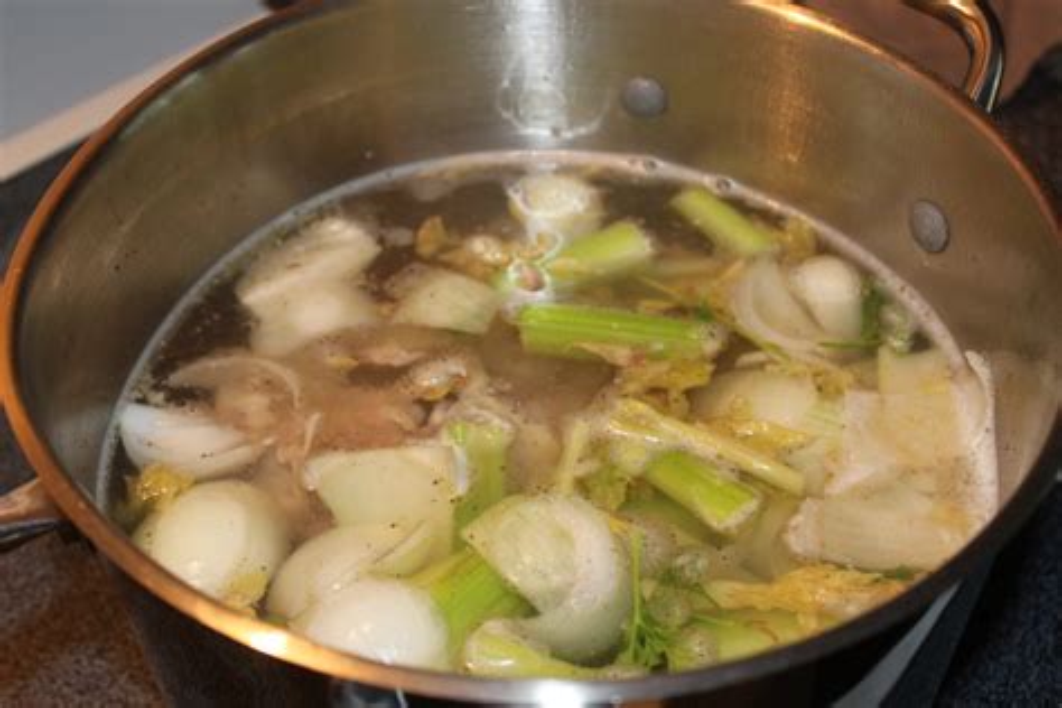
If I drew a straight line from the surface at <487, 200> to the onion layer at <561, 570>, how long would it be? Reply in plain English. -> The straight-line distance between the surface at <487, 200> and the onion layer at <561, 570> is 21.6 cm.
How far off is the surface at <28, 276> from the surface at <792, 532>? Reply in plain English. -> The distance separating the surface at <792, 532> and the surface at <28, 276> is roughly 23.4 cm.
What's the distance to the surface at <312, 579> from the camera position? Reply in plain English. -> The surface at <312, 579> sits 58.9 cm from the camera.
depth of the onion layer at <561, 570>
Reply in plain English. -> From the look of it, the onion layer at <561, 570> is 56.8 cm from the camera.
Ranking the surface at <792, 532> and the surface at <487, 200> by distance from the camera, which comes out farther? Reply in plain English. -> Of the surface at <792, 532> and the surface at <487, 200>, the more distant from the viewpoint is the surface at <487, 200>.
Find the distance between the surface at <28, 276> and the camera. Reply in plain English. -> The surface at <28, 276> sits 58.5 cm from the camera.
